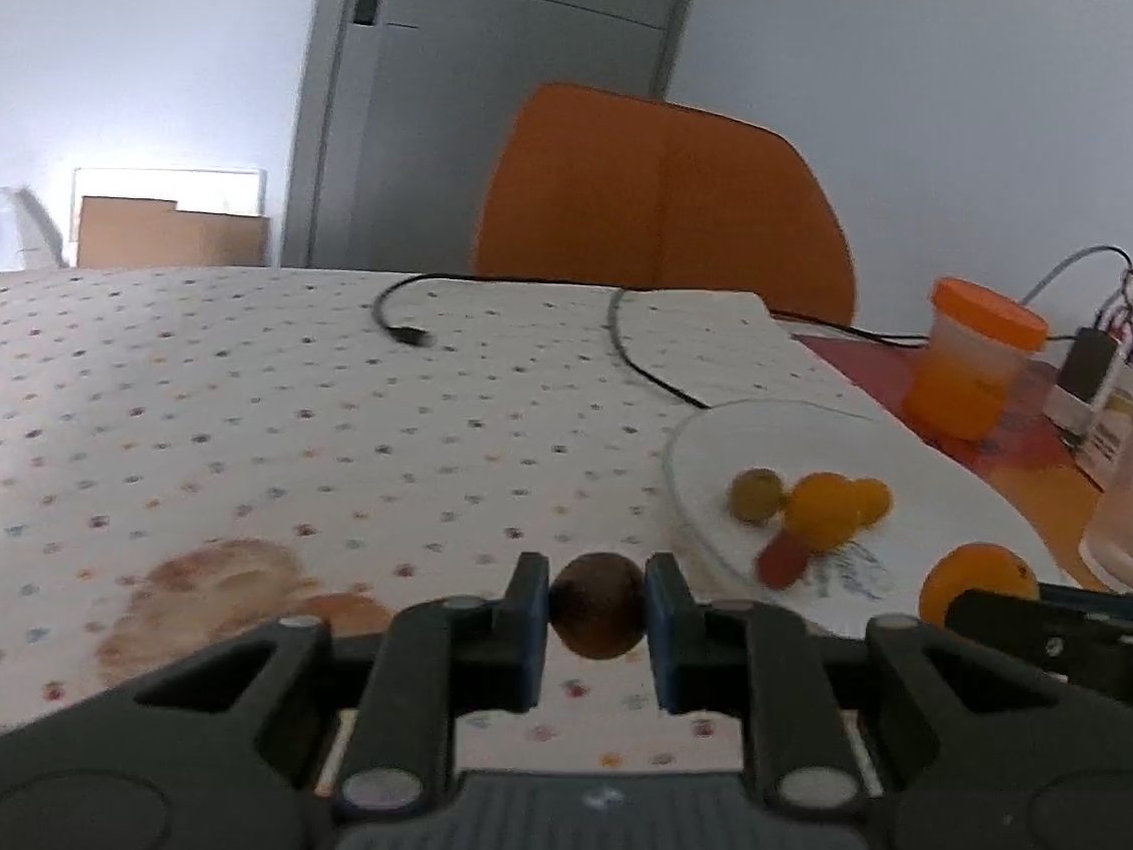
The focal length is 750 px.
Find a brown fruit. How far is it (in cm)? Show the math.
Position in the image: (596, 605)
Opposite edges: (598, 553), (598, 660)
Size in the image = 660 - 553 = 107 px
Physical size ≈ 2.1 cm
Depth = focal length * physical size / size in the image = 750 * 2.1 / 107 = 14.7 cm
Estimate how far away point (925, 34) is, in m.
1.06
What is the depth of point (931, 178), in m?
1.09
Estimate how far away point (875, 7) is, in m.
1.16
